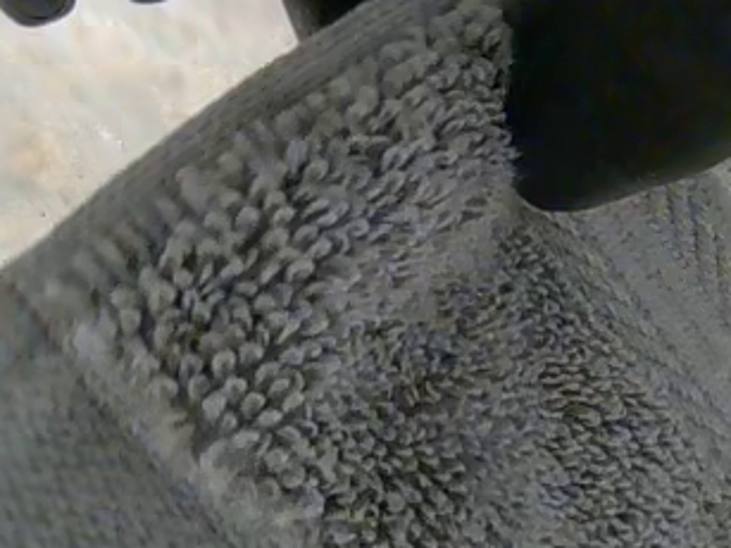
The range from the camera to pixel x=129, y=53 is 67.7 cm.
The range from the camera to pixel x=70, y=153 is 66.1 cm.
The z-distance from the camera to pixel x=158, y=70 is 68.0 cm.
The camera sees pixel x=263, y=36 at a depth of 70.1 cm.
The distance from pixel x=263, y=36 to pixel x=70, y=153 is 16.3 cm.
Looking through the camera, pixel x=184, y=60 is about 68.6 cm away.
